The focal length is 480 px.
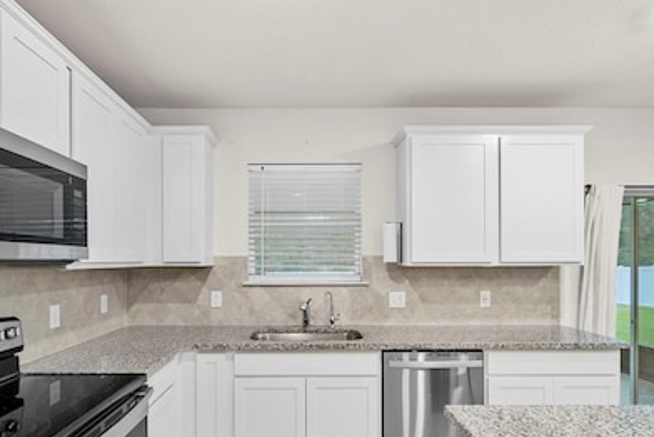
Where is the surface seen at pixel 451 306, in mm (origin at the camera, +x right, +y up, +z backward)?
(907, -657, -3568)

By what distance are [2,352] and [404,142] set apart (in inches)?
104

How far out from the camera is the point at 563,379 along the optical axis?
2892mm

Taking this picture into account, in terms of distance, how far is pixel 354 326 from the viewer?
3503 millimetres

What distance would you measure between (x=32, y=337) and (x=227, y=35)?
5.84 ft

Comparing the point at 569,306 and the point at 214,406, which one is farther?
the point at 569,306

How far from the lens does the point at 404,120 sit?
12.2ft

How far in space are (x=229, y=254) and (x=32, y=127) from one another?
1.89m

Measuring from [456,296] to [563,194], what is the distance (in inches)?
38.6

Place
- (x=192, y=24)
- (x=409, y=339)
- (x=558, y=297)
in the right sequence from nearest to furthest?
(x=192, y=24) < (x=409, y=339) < (x=558, y=297)

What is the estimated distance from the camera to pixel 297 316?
11.5 feet

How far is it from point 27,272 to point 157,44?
1336mm

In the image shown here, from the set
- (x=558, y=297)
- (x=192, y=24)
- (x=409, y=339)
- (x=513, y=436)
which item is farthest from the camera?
(x=558, y=297)

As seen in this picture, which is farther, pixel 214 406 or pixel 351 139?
pixel 351 139

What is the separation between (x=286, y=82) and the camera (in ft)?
10.4

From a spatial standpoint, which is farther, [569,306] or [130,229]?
[569,306]

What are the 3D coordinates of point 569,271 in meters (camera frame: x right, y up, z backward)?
(1.78, -0.40, -3.65)

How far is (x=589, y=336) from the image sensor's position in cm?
319

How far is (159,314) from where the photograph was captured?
347cm

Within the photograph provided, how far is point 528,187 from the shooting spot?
10.9ft

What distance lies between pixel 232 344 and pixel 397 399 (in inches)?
41.2

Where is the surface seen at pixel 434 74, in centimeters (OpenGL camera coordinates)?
(64, 86, -310)

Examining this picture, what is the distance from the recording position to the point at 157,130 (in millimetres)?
3241
